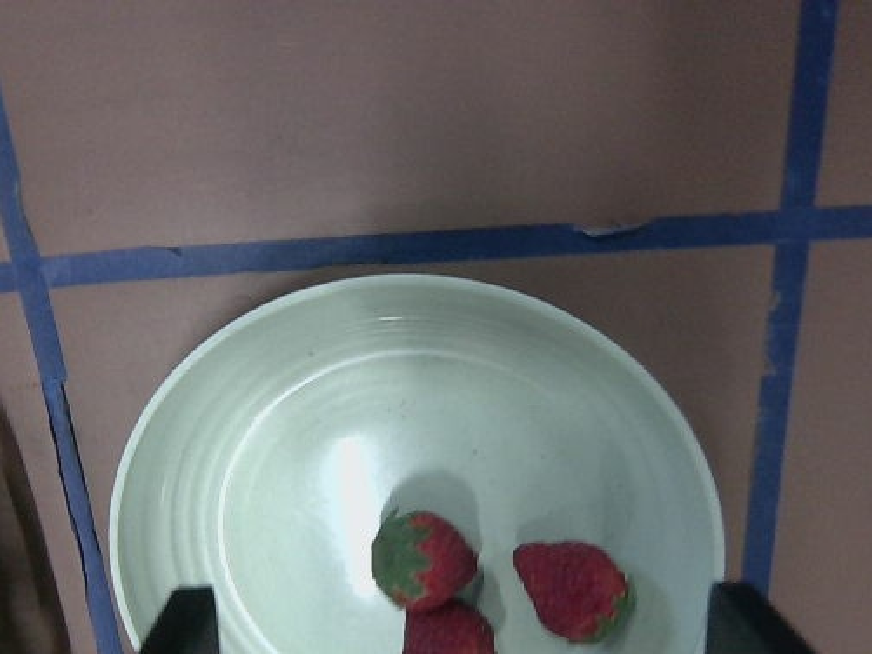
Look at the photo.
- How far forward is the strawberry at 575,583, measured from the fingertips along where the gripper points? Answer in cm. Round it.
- About 9 cm.
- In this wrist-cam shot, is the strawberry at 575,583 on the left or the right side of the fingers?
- Right.
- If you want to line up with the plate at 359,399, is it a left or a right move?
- Left.
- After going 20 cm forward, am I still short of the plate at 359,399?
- No.
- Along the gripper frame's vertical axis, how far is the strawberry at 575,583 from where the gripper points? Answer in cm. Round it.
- 3 cm down.
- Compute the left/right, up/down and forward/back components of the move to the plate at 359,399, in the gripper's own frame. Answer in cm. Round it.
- 3 cm left; 2 cm up; 11 cm forward.
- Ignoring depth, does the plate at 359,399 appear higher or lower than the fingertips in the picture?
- Higher.
